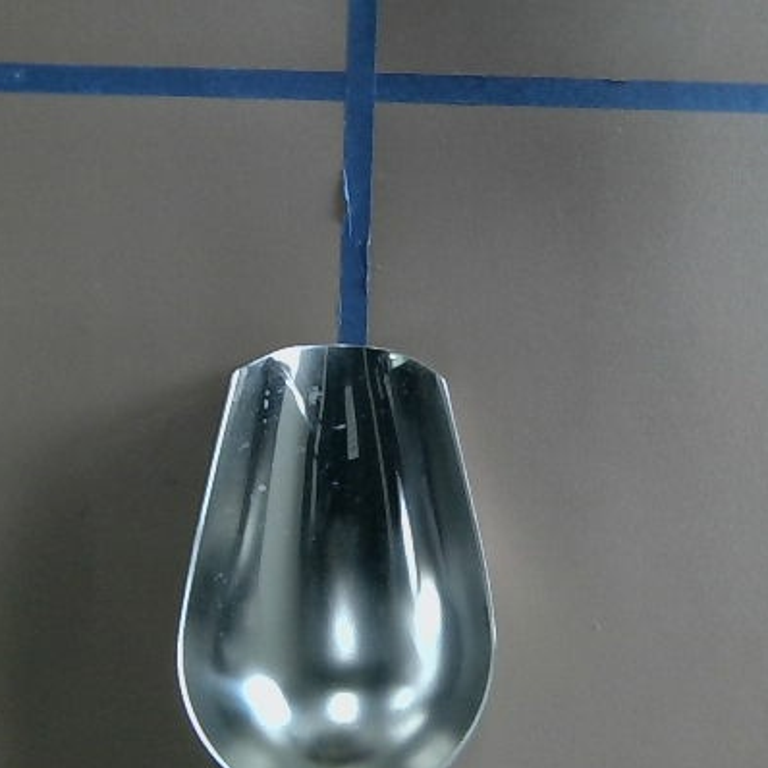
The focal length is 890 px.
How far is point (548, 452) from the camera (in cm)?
31.3
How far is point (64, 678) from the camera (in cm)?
31.4
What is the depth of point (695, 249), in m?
0.312
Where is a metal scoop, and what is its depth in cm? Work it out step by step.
Location: (336, 628)
Opposite edges: (185, 613), (490, 657)
Apparent span = sqrt((490 - 185)^2 + (657 - 613)^2) = 308 px
Actual span: about 9.8 cm
Distance = focal length * actual span / apparent span = 890 * 9.8 / 308 = 28.3 cm
